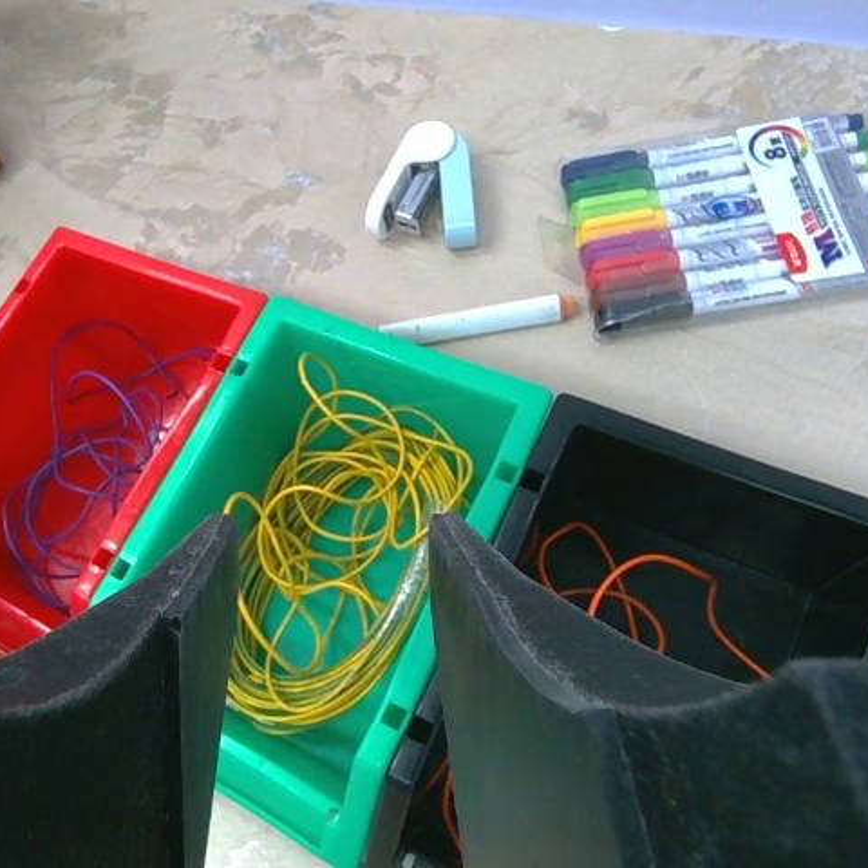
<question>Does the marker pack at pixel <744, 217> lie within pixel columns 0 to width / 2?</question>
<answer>No</answer>
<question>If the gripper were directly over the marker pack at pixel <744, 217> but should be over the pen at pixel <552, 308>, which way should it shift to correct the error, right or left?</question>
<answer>Left</answer>
